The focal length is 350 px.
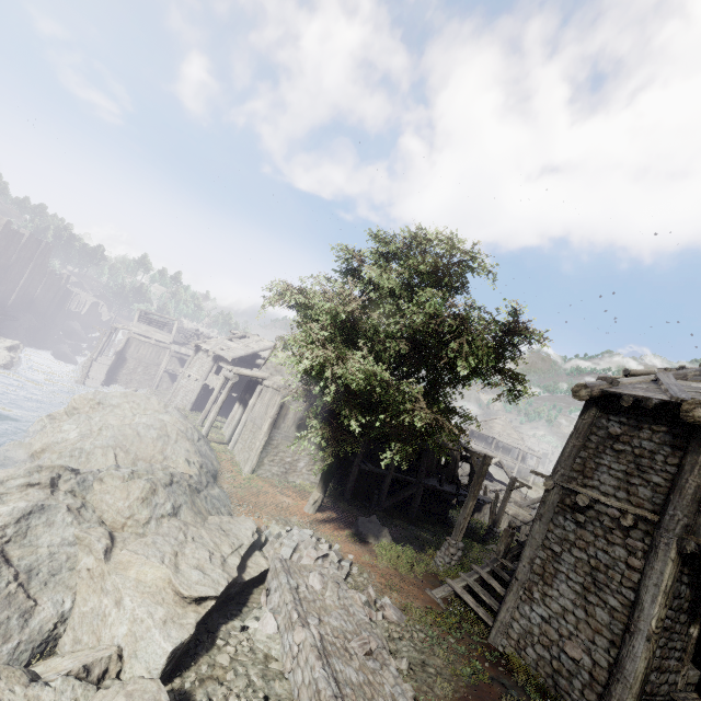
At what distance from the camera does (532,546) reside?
979 centimetres

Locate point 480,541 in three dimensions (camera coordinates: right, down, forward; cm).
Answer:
(842, 1240, 2273)

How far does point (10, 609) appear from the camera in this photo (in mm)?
6250

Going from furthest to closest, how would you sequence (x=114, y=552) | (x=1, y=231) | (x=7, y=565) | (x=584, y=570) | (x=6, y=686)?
1. (x=1, y=231)
2. (x=584, y=570)
3. (x=114, y=552)
4. (x=7, y=565)
5. (x=6, y=686)

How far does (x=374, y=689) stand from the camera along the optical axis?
6.54m

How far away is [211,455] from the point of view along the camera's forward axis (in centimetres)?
1966

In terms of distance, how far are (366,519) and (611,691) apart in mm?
9795

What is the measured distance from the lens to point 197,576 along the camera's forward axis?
298 inches

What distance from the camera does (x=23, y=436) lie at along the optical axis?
17.5 metres

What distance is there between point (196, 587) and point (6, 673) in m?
2.86

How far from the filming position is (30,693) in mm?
4883

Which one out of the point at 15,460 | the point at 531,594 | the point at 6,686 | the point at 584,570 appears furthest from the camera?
the point at 15,460

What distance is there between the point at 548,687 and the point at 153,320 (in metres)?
54.0

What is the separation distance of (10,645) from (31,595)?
2.59 feet

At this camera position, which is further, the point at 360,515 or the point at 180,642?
the point at 360,515

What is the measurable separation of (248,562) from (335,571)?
2.55m

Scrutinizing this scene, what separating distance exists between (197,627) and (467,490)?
69.0 ft

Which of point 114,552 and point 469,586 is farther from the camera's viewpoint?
point 469,586

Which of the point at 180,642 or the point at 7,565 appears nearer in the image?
the point at 180,642

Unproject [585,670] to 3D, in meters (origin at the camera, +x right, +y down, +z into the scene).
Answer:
(5.25, 7.16, 7.83)

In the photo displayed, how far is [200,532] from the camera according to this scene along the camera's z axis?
31.7 feet

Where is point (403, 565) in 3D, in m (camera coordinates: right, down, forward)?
(2.02, 8.17, 13.30)

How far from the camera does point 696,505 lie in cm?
768
